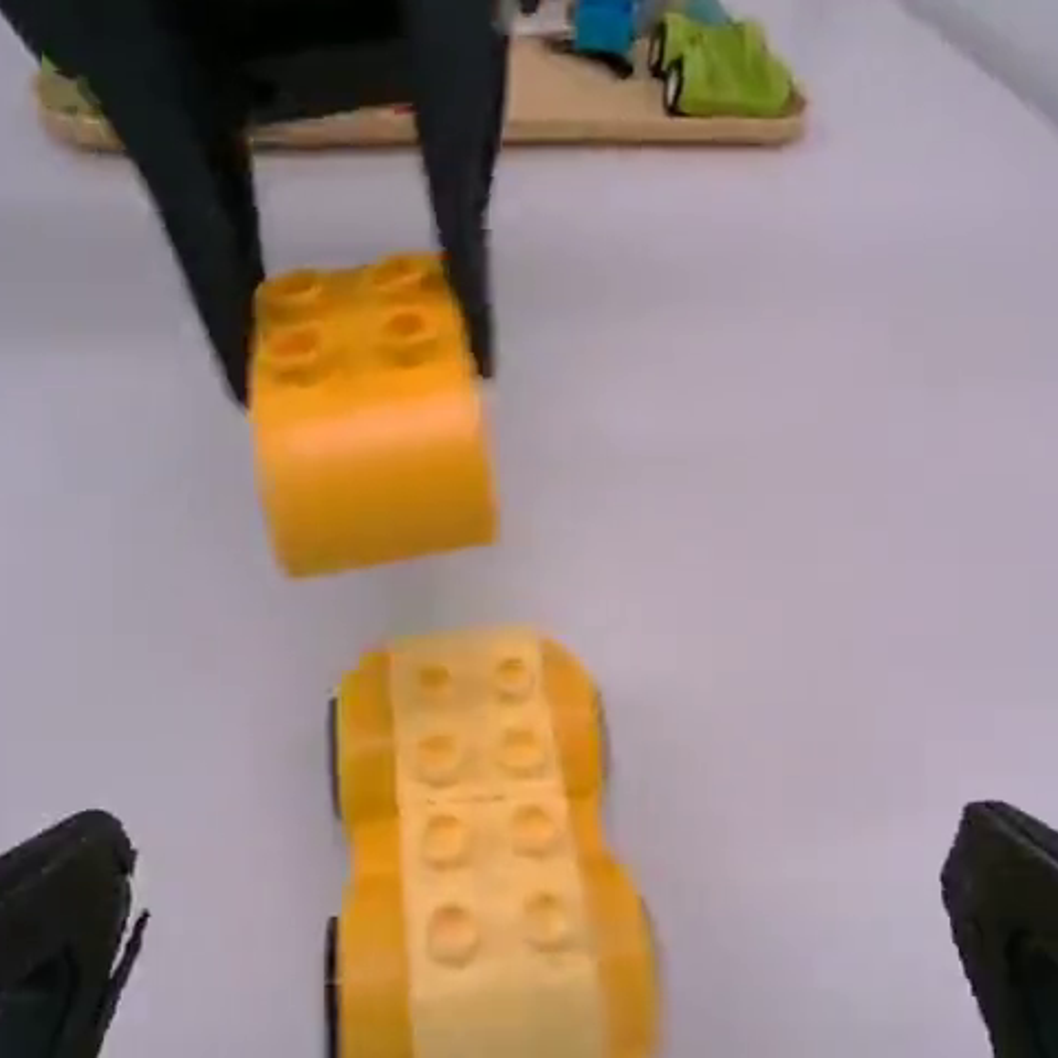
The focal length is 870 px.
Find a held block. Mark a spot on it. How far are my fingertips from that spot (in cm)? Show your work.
Where the fingertips would meet: pixel (544, 856), depth ≈ 9.5 cm
Held block: pixel (369, 419), depth ≈ 11.9 cm
Ahead = object depth - fingertip depth = 11.9 - 9.5 = 2.4 cm
Right of the fingertips ≈ -2.4 cm
Down from the fingertips ≈ -5.1 cm
Distance = sqrt(ahead^2 + right^2 + down^2) = sqrt(2.4^2 + (-2.4)^2 + (-5.1)^2) = 6.1 cm
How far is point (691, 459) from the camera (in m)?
0.28
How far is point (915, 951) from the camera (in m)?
0.19
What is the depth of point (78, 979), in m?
0.09
